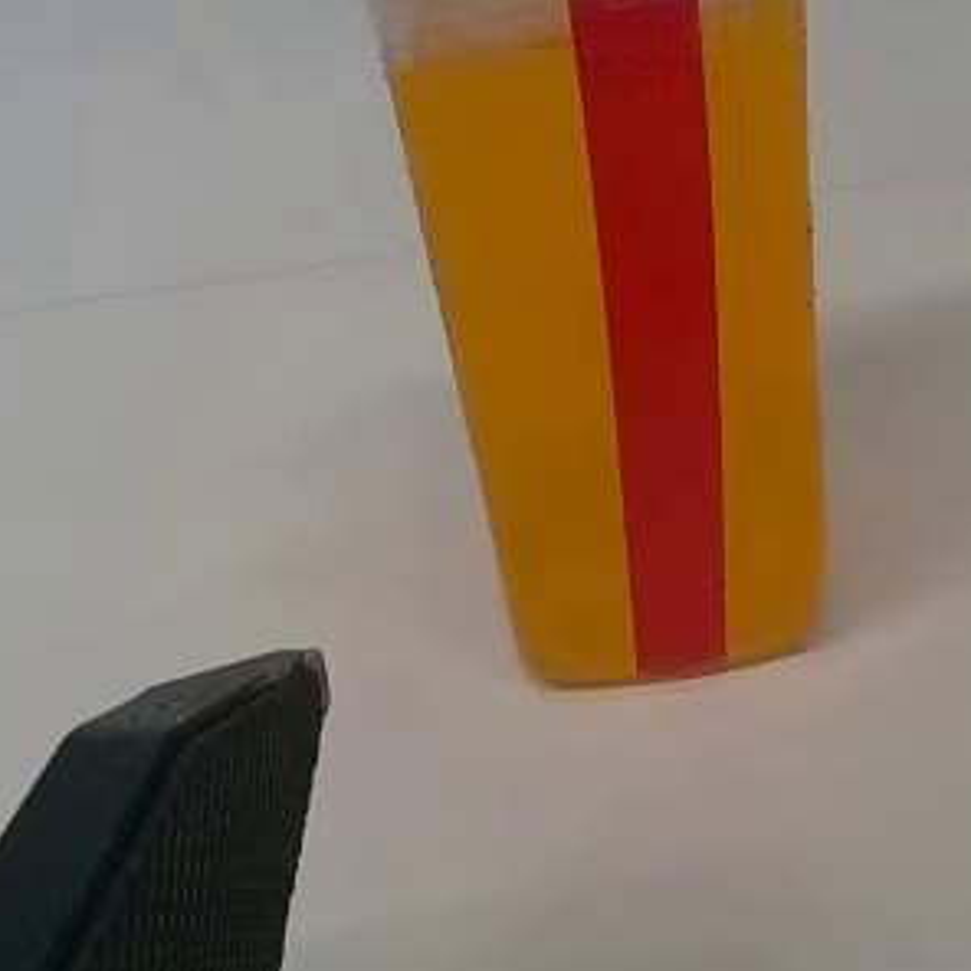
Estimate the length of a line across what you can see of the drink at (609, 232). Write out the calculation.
True size ≈ 4.2 cm
Opposite edges: (424, 238), (811, 226)
Size in pixels = sqrt((811 - 424)^2 + (238 - 226)^2) = 387 px
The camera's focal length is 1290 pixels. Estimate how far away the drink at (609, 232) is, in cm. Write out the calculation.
Depth = focal length * true size / size in pixels = 1290 * 4.2 / 387 = 14.0 cm
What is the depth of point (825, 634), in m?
0.164
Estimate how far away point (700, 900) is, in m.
0.132
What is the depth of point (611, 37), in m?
0.128
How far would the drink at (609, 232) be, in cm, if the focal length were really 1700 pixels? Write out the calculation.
Depth = focal length * true size / size in pixels = 1700 * 4.2 / 387 = 18.4 cm
